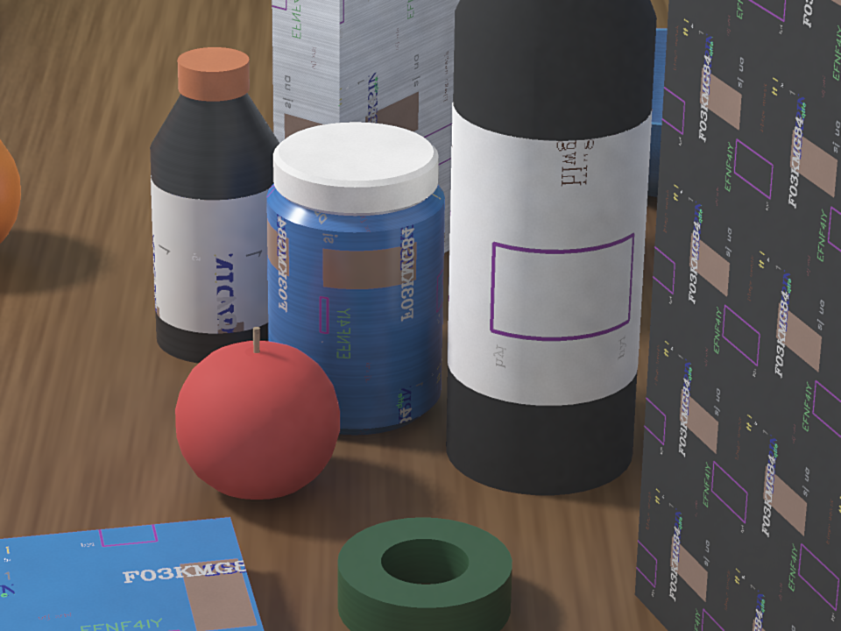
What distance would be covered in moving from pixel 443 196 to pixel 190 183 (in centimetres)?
11.1

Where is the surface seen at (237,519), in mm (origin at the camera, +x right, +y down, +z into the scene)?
(-71, 79, 1007)

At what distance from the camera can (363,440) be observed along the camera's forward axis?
1.066m

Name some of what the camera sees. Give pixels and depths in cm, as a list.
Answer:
- bottle (211,209): 109.5 cm

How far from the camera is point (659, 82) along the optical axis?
136.6 cm

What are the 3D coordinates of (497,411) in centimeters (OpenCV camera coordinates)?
(3.0, 3.7, 101.6)

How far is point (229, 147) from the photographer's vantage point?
1089 millimetres

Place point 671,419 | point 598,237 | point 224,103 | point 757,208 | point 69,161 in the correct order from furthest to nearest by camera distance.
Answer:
point 69,161 > point 224,103 > point 598,237 > point 671,419 > point 757,208

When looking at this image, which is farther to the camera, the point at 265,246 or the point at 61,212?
the point at 61,212

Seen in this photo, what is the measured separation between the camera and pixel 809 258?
80.1 centimetres

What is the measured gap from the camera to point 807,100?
0.787 metres

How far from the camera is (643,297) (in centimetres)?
119.4

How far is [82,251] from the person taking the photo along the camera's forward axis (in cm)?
123.2

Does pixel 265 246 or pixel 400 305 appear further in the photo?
pixel 265 246

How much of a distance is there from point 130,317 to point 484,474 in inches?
8.47

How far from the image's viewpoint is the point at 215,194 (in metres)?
1.092

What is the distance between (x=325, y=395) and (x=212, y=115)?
0.151 meters

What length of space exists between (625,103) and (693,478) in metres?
0.152
